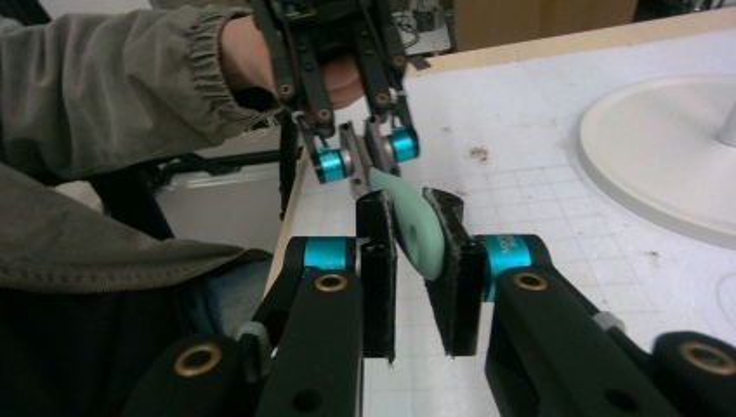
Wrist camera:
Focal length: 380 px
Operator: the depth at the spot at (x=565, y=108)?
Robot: 0.373m
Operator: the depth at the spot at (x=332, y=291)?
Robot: 0.066m
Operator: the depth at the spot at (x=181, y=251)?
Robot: 0.392m
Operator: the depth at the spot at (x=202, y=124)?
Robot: 0.310m
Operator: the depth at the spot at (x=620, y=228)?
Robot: 0.261m
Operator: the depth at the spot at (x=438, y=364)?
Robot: 0.218m
